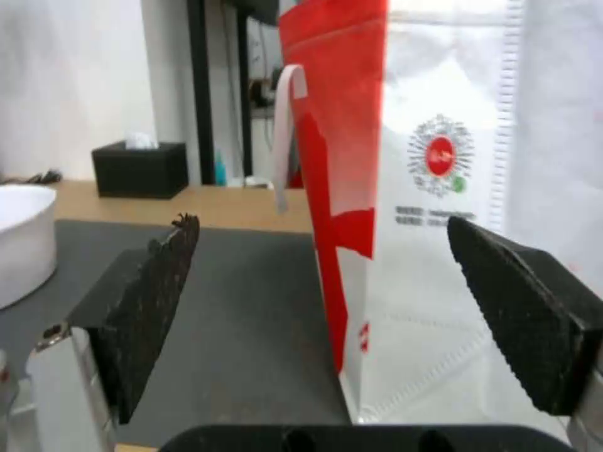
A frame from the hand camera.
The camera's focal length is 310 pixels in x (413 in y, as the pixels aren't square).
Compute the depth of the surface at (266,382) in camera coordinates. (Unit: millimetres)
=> 330 millimetres from the camera.
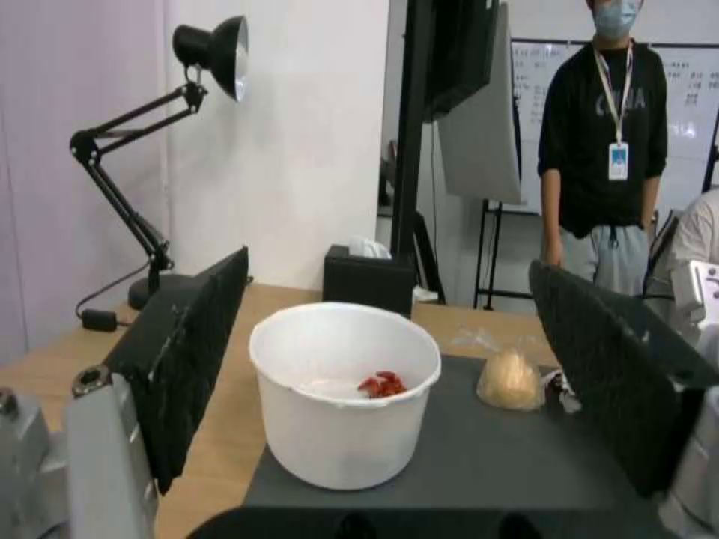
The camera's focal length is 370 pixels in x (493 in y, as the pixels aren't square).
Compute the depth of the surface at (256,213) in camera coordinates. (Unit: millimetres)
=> 931 millimetres from the camera.
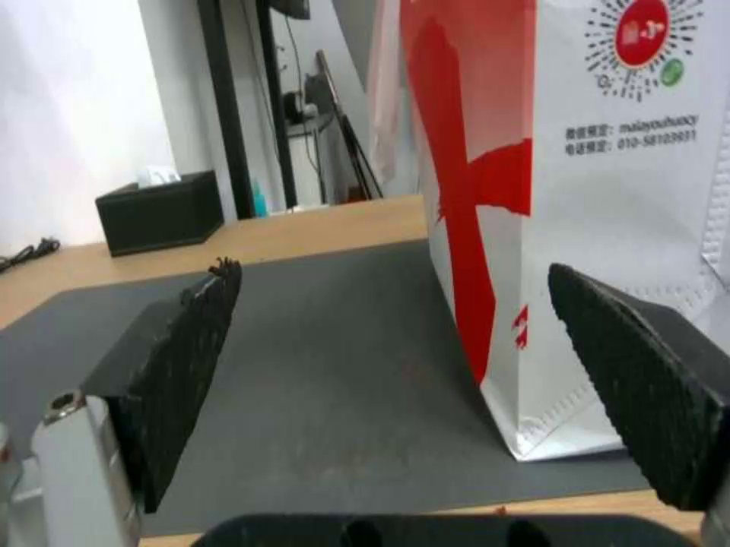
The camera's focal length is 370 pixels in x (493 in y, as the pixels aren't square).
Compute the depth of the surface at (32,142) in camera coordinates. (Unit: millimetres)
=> 818 millimetres from the camera.
